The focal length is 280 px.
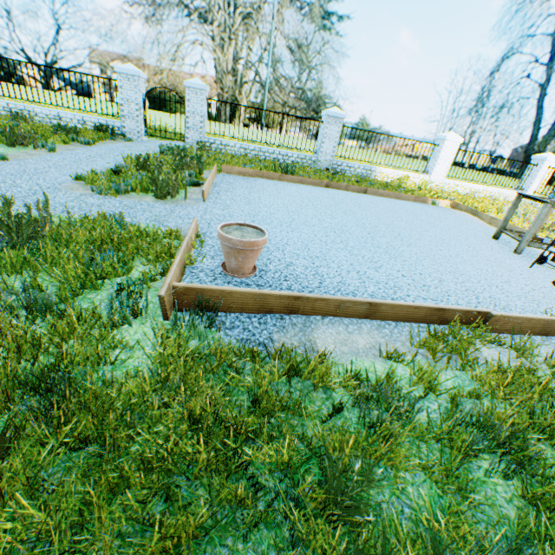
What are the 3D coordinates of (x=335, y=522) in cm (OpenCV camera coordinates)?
(27, 116, 132)

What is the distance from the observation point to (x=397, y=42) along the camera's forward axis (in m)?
50.9

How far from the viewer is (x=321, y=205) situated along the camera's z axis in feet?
19.7

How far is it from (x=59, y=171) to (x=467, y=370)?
284 inches

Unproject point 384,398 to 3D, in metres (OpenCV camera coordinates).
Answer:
(0.71, 0.80, 1.84)

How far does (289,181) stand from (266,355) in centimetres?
704

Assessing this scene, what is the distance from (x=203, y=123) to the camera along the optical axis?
36.4 feet

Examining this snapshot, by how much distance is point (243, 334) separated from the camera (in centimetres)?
232

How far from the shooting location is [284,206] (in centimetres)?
549

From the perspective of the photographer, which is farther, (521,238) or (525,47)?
(525,47)

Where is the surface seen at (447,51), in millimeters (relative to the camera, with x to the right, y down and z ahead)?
(30356, -40449, 49688)

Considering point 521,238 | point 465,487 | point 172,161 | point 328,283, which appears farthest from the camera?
point 172,161

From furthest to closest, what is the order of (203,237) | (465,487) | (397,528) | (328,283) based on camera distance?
1. (203,237)
2. (328,283)
3. (465,487)
4. (397,528)

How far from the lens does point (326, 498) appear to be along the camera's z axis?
1.28 m

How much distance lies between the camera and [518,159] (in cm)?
5222

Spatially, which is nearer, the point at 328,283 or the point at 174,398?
the point at 174,398

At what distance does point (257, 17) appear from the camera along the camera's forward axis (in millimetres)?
50688

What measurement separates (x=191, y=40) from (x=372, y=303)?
2660 inches

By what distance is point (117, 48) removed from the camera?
48656mm

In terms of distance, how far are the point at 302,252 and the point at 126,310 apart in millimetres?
2142

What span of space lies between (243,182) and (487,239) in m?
5.68

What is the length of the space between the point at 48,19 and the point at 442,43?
2585 inches

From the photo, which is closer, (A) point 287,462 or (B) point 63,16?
(A) point 287,462
